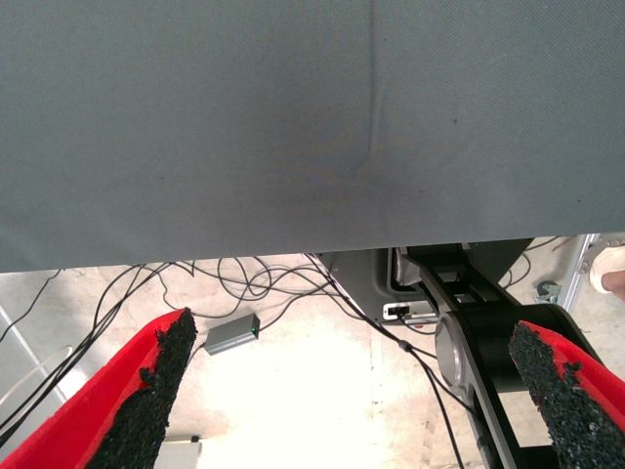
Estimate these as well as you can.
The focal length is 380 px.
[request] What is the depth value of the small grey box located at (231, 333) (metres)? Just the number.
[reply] 1.414
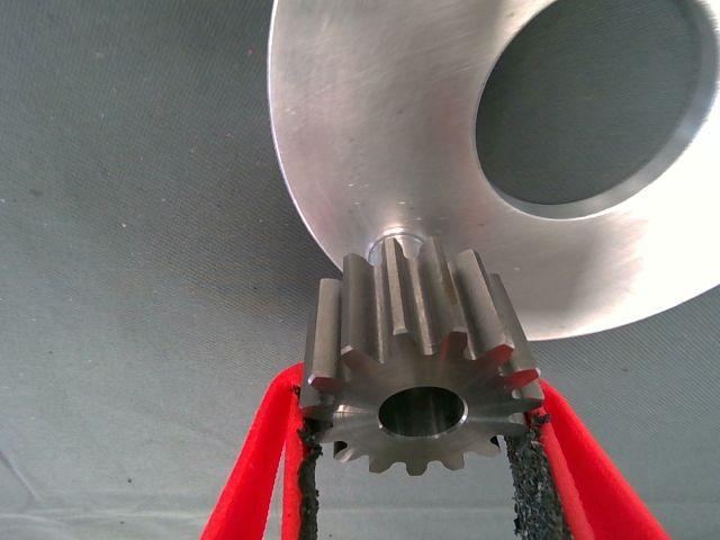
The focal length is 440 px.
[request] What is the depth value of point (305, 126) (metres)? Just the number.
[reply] 0.095
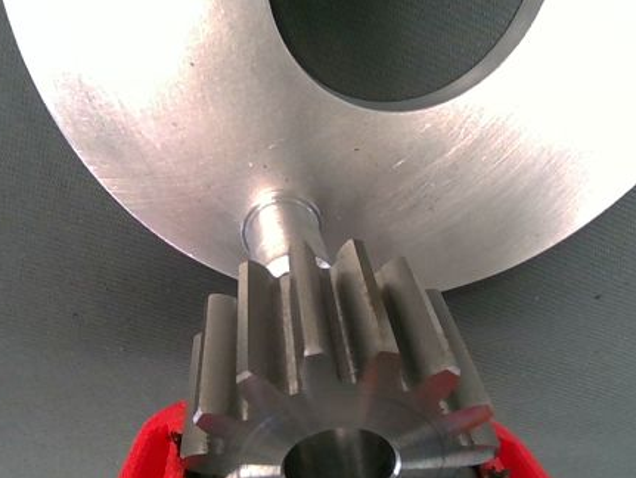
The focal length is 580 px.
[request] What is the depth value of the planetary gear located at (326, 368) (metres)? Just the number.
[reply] 0.066
